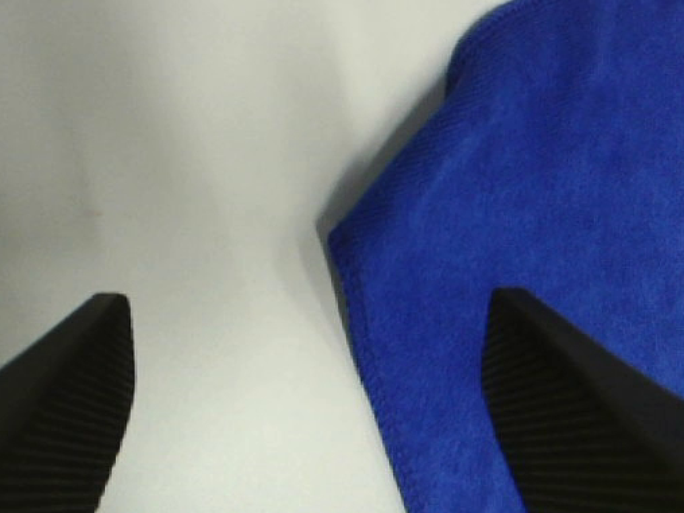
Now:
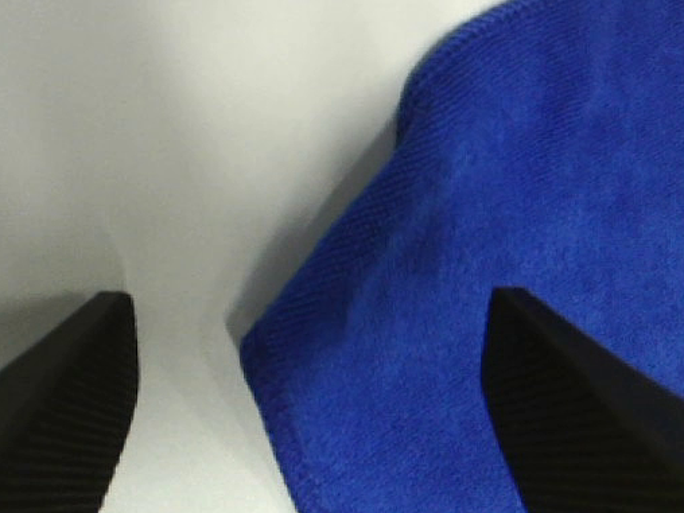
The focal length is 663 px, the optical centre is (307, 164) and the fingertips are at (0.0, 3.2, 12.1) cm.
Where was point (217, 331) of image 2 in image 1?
[308, 231]
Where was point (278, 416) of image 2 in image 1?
[354, 293]
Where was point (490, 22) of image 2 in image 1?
[520, 5]
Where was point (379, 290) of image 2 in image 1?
[431, 204]
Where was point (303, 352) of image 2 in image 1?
[376, 243]
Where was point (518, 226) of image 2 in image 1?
[535, 169]
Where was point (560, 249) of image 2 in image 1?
[567, 191]
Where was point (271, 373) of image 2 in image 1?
[352, 257]
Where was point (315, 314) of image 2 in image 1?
[386, 214]
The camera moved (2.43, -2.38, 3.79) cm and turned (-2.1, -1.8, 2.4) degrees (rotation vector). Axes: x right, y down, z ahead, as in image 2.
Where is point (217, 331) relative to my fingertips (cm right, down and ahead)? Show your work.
In image 1: (308, 231)
Lens distortion: small
Without the rotation = (308, 231) rotated by (2.1, 1.8, -2.4) degrees = (331, 206)
Shift in y = 206 - 331 = -125 px
Pixels from centre = 206 - 164 = 42 px
Depth = (focal length · move down - pixels from centre · move ahead) / shift = (663 · (-2.38) - 42 · 3.79) / (-125) = (-1577.94 - 159.18) / (-125) = -1737.12 / (-125) = 13.9 cm
Right of the camera = (x - centre x) · depth / focal length = (217 - 307) · 13.9 / 663 = -1.9 cm
Down from the camera = (y - centre y) · depth / focal length = (331 - 164) · 13.9 / 663 = 3.5 cm
From the fingertips = (right, down, depth) - fingertips = (-1.9, 3.5, 13.9) - (0.0, 3.2, 12.1) = (-1.9, 0.3, 1.8) cm
Between the fingers? no
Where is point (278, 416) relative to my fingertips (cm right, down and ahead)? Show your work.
In image 1: (354, 293)
Lens distortion: small
Without the rotation = (354, 293) rotated by (2.1, 1.8, -2.4) degrees = (379, 266)
Shift in y = 266 - 416 = -150 px
Pixels from centre = 266 - 164 = 102 px
Depth = (focal length · move down - pixels from centre · move ahead) / shift = (663 · (-2.38) - 102 · 3.79) / (-150) = (-1577.94 - 386.58) / (-150) = -1964.52 / (-150) = 13.1 cm
Right of the camera = (x - centre x) · depth / focal length = (278 - 307) · 13.1 / 663 = -0.6 cm
Down from the camera = (y - centre y) · depth / focal length = (416 - 164) · 13.1 / 663 = 5.0 cm
From the fingertips = (right, down, depth) - fingertips = (-0.6, 5.0, 13.1) - (0.0, 3.2, 12.1) = (-0.6, 1.8, 1.0) cm
Between the fingers? no
